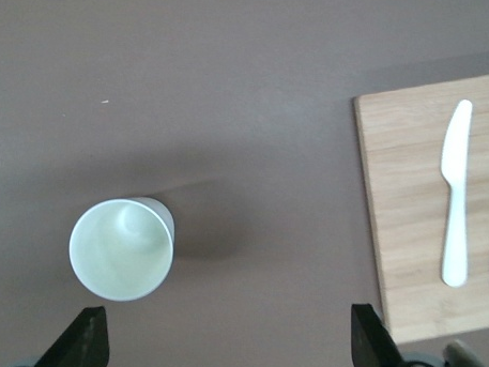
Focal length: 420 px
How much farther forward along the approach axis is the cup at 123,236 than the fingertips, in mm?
218mm forward.
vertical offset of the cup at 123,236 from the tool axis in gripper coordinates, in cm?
You'd move 3.6cm down.
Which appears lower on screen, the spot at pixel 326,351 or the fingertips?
The spot at pixel 326,351 is lower in the image.
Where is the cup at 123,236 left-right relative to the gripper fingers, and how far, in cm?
Probably 11.0cm left.
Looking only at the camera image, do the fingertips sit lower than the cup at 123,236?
Yes.
